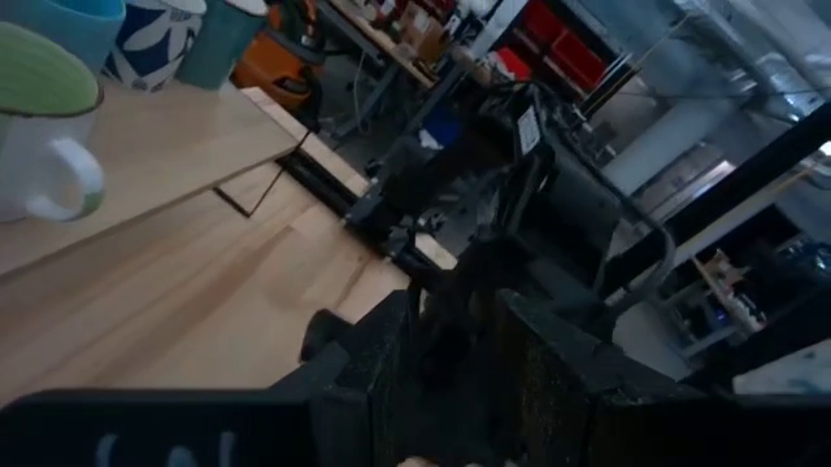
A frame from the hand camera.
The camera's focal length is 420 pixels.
the handle at column 68, row 151 approach depth from fingertips - 142 millimeters
the blue mug at column 79, row 23 approach depth from fingertips - 252 millimeters
the white mug at column 49, row 88 approach depth from fingertips - 180 millimeters
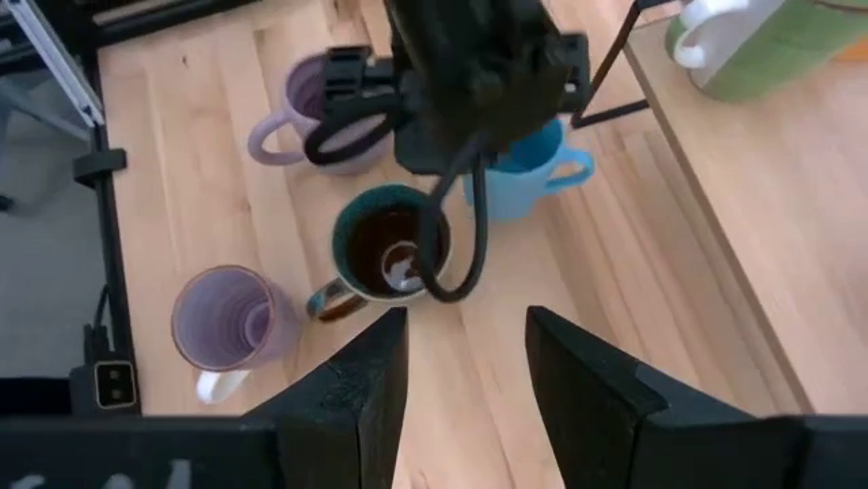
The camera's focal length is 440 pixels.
the smooth lilac mug at column 300, row 113 approach depth from fingertips - 351 millimeters
the cup at column 236, row 326 approach depth from fingertips - 280 millimeters
the white handle at column 219, row 385 approach depth from fingertips - 202 millimeters
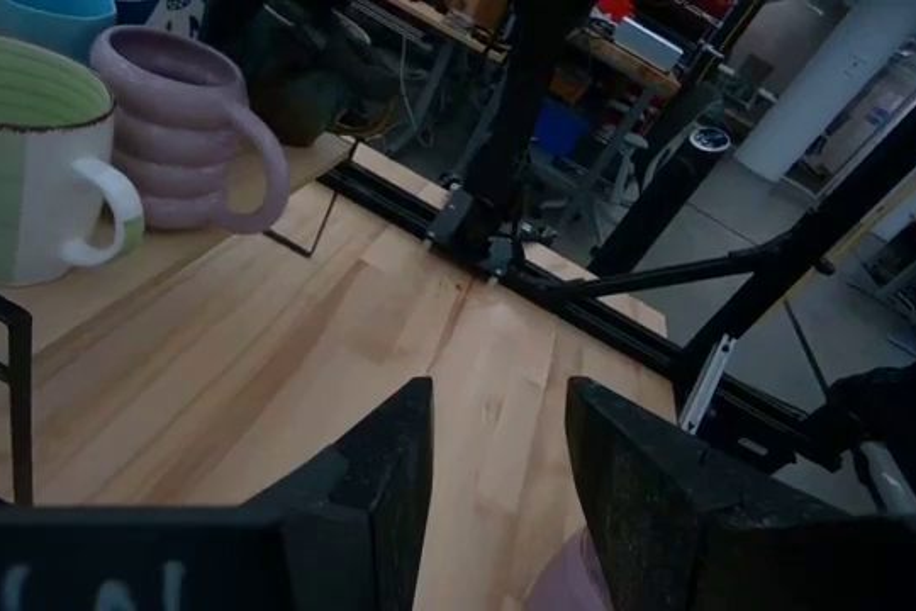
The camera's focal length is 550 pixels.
the white handle approach depth from fingertips - 174 millimeters
the lilac ribbed mug at column 175, row 82 approach depth from fingertips - 238 millimeters
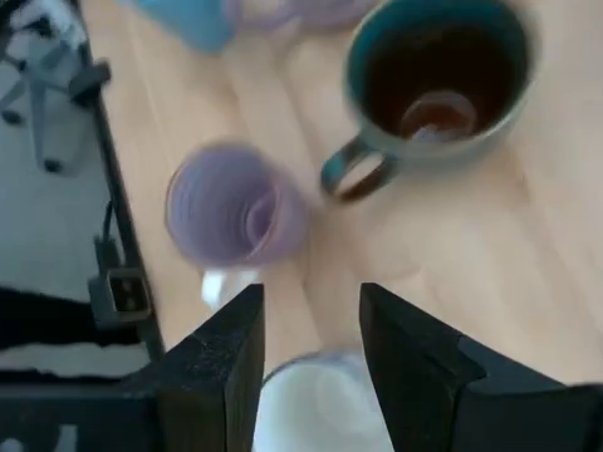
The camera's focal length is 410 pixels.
the cup at column 441, row 54 approach depth from fingertips - 195 millimeters
